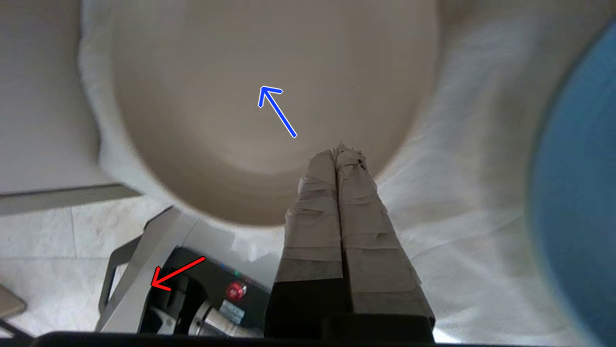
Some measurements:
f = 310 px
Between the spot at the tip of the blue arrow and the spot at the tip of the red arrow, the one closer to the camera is the spot at the tip of the blue arrow.
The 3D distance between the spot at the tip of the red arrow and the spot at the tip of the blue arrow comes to 54 centimeters.
